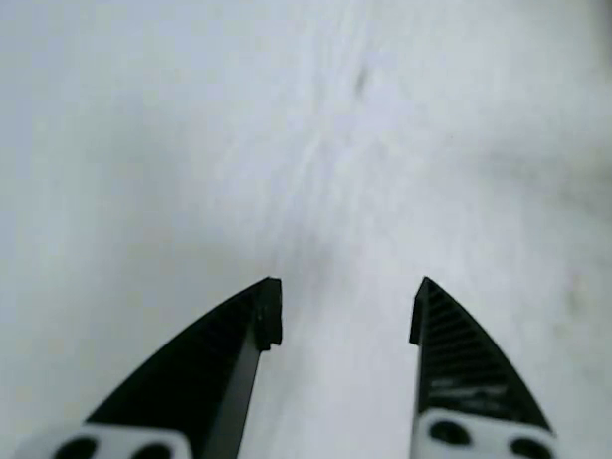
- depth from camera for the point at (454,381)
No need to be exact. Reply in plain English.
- 89 mm.
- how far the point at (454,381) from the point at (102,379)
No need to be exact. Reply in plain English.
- approx 153 mm
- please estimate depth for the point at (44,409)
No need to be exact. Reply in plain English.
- 187 mm from the camera.
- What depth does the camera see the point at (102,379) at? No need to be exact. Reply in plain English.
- Its depth is about 186 mm.
